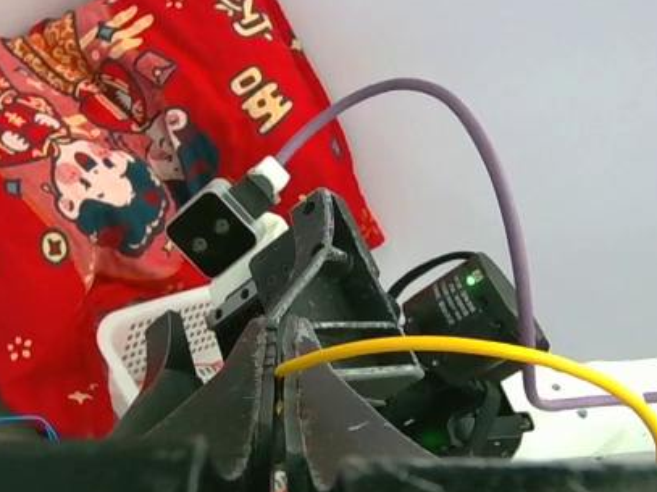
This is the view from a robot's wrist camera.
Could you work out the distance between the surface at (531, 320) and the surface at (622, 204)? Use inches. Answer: I'd say 18.7 inches.
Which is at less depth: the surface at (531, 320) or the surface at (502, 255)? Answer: The surface at (531, 320) is closest.
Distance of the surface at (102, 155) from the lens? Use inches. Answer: About 27.0 inches from the camera.
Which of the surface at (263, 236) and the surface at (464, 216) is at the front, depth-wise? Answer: Looks like the surface at (263, 236).
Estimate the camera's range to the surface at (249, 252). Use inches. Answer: 13.7 inches from the camera.
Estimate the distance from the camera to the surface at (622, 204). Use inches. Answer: Its depth is about 29.0 inches.
